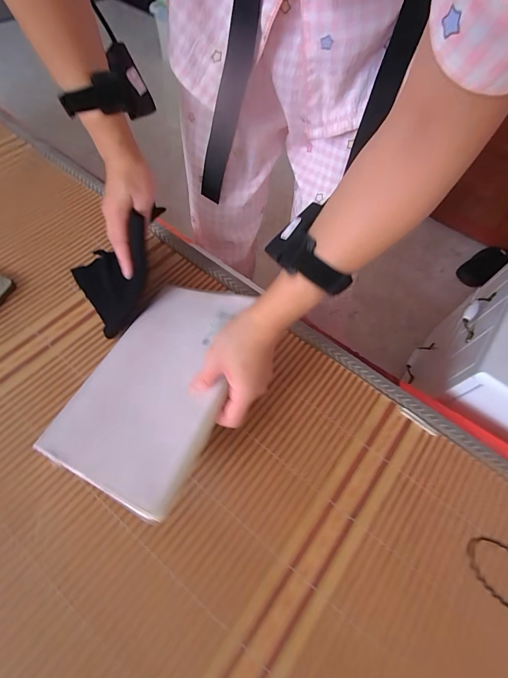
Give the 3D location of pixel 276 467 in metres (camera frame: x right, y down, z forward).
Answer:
(0.025, 0.152, 0.396)

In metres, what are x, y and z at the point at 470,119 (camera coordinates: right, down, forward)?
(0.138, -0.140, 0.214)

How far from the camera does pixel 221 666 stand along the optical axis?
30.9 centimetres

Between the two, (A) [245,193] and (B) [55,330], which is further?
(A) [245,193]

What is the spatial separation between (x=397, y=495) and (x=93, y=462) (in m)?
0.340

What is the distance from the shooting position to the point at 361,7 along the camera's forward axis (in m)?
0.304

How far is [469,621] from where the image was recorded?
1.122ft

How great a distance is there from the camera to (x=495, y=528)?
381mm

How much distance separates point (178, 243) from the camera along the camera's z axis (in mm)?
539

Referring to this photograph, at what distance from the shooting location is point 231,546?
0.356 m

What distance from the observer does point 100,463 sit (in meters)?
0.335

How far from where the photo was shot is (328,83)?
366mm

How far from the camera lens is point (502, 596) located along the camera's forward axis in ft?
1.156

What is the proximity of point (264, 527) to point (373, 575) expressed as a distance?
121 millimetres

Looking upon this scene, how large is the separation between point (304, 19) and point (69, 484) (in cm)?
53.2

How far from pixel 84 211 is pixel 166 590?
22.50 inches

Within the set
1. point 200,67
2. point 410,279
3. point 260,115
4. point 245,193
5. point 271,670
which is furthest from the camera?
point 410,279

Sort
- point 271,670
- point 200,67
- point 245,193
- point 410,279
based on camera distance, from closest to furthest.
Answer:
point 271,670 → point 200,67 → point 245,193 → point 410,279

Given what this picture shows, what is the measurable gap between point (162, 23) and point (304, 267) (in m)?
1.936

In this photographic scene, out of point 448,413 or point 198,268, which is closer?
point 448,413

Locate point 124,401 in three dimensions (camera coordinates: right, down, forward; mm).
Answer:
(-149, 71, 378)

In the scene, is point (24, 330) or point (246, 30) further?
point (24, 330)

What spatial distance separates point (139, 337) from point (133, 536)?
8.89 inches
